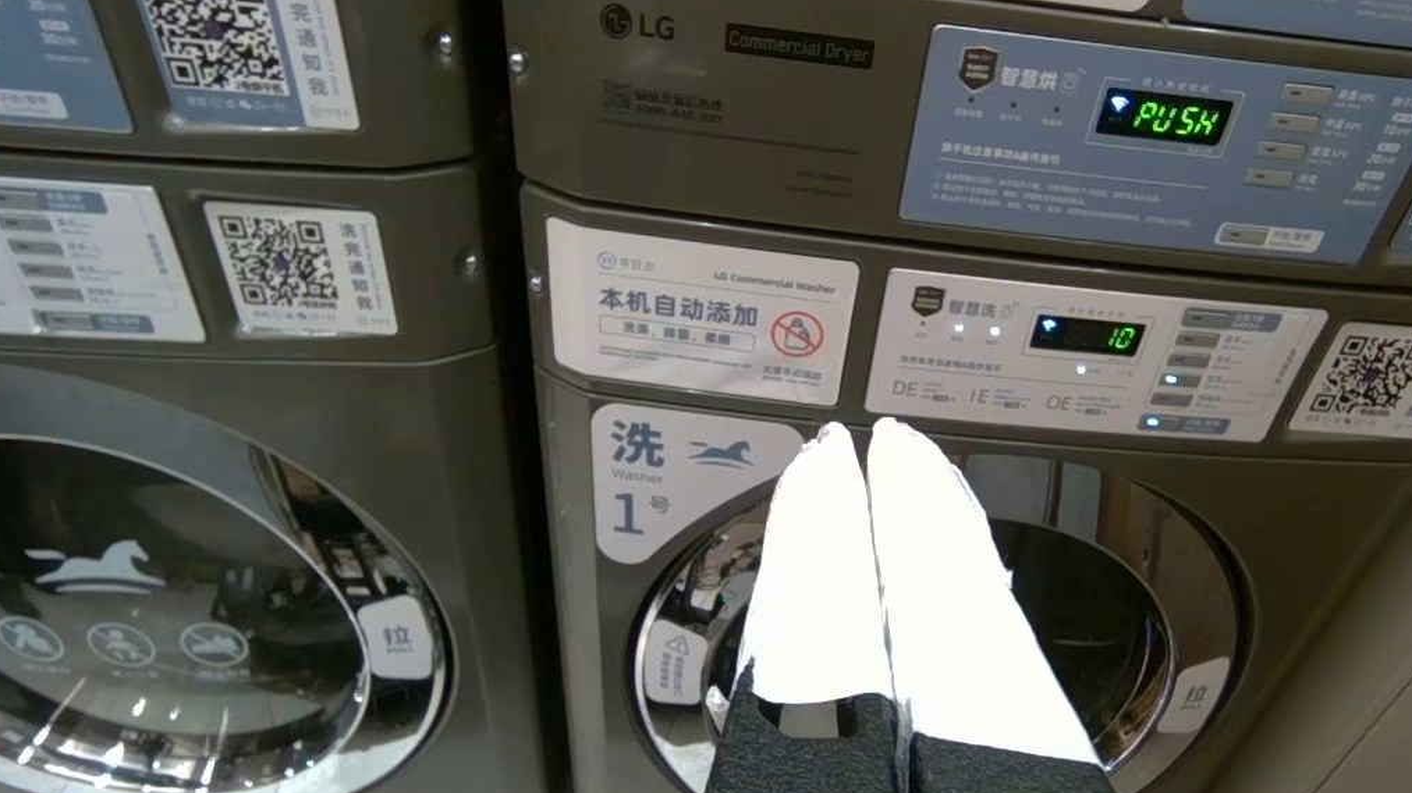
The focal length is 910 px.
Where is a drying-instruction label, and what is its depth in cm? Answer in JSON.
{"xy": [702, 316], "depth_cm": 56.8}
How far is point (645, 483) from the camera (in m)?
0.656
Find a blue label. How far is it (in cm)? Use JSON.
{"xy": [2, 61], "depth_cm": 47.0}
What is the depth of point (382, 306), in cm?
58.6
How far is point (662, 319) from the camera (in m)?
0.570
